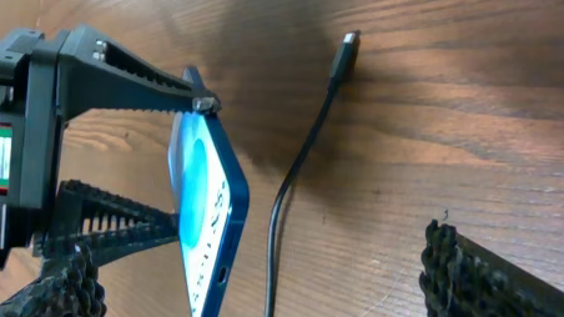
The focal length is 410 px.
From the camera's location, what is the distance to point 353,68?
24.0 cm

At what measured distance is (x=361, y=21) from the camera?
239 millimetres

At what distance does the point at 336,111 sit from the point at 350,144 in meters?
0.02

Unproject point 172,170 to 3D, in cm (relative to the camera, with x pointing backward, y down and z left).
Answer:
(-26.3, 0.8, 7.2)

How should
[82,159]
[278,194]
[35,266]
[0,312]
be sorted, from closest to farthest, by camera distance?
[0,312]
[278,194]
[82,159]
[35,266]

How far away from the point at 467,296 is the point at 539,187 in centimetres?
11.3

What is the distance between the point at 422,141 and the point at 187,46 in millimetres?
244

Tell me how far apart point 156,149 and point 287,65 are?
0.569 ft

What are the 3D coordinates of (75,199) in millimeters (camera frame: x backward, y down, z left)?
(-224, 23, 118)

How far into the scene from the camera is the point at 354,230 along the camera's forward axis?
0.23 metres

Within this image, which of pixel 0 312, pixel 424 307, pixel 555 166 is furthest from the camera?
pixel 424 307

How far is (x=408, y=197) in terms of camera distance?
0.686ft

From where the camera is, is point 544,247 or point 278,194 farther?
point 278,194

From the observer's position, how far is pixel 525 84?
17.9 centimetres

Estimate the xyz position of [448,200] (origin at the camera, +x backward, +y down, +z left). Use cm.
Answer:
(-19.6, 1.9, -7.7)

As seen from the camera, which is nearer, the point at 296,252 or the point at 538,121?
the point at 538,121

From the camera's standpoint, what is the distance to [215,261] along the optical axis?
152mm

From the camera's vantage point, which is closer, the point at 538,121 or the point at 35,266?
the point at 538,121

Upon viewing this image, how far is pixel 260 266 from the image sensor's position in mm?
272

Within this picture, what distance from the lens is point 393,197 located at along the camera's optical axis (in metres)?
0.21

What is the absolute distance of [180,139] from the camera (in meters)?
0.24

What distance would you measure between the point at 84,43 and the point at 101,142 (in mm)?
335

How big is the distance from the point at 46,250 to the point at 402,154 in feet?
0.60
